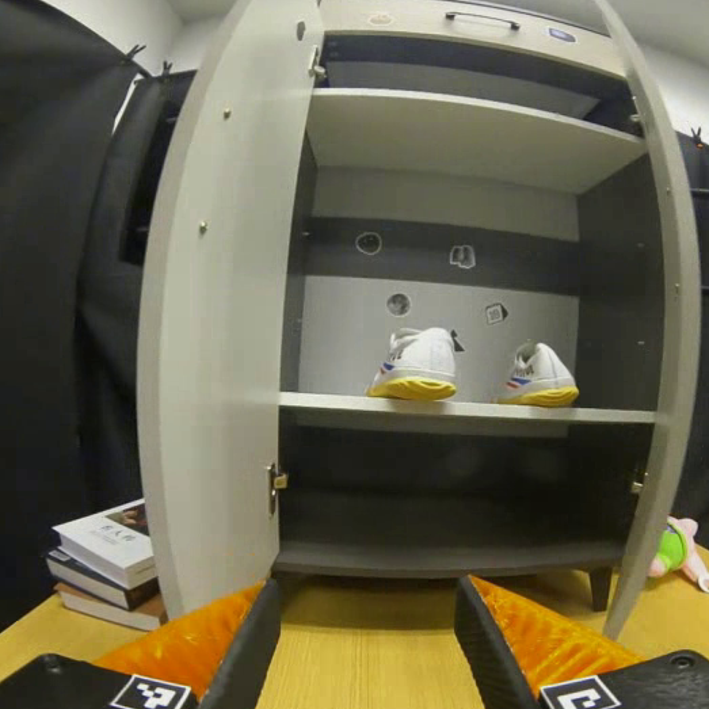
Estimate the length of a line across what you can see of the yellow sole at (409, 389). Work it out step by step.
Real span ≈ 8.7 cm
Opposite edges: (372, 389), (456, 389)
Span in pixels = 456 - 372 = 84 px
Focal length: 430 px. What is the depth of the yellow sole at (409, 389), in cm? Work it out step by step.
Depth = focal length * real span / span in pixels = 430 * 8.7 / 84 = 44.5 cm
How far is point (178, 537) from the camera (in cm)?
22.5
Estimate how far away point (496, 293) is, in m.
0.691
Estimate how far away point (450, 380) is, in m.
0.414
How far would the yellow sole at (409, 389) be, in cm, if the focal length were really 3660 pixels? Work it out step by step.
Depth = focal length * real span / span in pixels = 3660 * 8.7 / 84 = 379.1 cm
